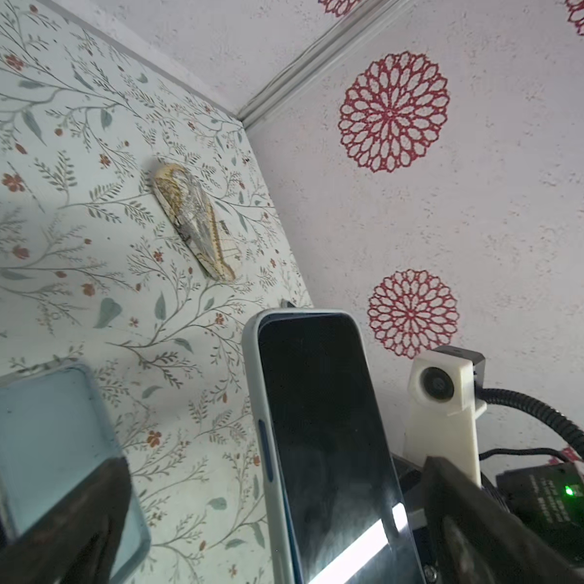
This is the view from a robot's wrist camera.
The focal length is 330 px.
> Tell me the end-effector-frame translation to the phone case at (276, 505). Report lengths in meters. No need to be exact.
I'd say 0.00 m left, 0.04 m down and 0.01 m forward.
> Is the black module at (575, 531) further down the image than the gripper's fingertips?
Yes.
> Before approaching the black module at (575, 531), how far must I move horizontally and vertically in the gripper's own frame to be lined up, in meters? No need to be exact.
The in-plane displacement from the gripper axis to the black module at (575, 531) amounts to 0.19 m right and 0.14 m down.
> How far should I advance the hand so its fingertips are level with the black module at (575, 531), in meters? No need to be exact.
0.06 m forward.
